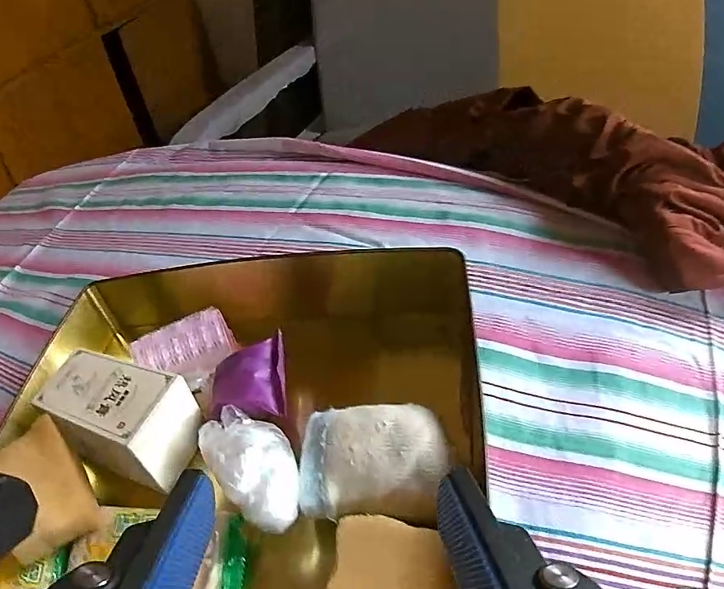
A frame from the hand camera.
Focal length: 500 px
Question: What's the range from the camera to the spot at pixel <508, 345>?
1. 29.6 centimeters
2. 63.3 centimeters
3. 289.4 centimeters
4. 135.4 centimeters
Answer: 1. 29.6 centimeters

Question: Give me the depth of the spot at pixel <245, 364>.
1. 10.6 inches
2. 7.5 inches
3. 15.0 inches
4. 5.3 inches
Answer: 1. 10.6 inches

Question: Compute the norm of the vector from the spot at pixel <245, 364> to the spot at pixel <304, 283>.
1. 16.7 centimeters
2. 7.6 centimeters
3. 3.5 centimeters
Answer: 2. 7.6 centimeters

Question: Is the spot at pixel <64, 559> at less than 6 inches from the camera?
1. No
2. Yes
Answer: 1. No

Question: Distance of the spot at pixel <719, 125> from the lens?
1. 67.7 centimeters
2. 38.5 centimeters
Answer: 1. 67.7 centimeters

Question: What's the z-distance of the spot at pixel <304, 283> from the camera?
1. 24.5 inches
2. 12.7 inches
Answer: 2. 12.7 inches

